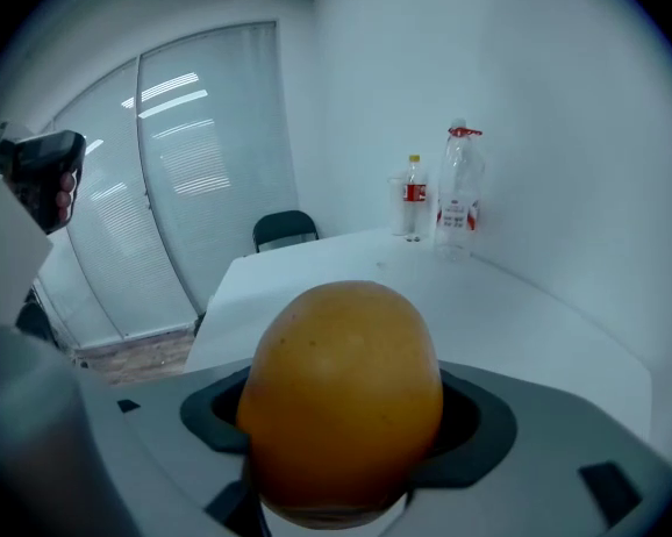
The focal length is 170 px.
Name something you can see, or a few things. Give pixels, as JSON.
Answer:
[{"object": "orange", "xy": [342, 400]}]

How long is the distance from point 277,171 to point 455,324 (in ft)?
4.614

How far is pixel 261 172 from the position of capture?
116.0cm

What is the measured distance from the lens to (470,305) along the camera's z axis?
9.35 inches

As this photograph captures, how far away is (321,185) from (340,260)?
948mm

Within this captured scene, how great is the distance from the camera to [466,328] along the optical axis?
0.199 meters

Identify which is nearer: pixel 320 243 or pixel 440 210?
pixel 440 210

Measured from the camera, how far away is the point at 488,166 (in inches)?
10.37

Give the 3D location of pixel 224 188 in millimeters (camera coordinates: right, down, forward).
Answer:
(-816, -584, 1121)

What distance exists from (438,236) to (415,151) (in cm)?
26.6

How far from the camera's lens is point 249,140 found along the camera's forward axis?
1039mm

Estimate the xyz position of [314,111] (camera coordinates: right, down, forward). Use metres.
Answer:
(-0.153, -1.033, 0.932)

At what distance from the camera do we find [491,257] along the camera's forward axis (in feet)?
1.103

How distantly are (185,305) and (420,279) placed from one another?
5.872 feet

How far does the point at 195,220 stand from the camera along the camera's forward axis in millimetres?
1128

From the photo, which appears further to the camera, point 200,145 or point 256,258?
point 200,145

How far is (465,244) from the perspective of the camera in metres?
0.356

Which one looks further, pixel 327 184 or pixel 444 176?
pixel 327 184
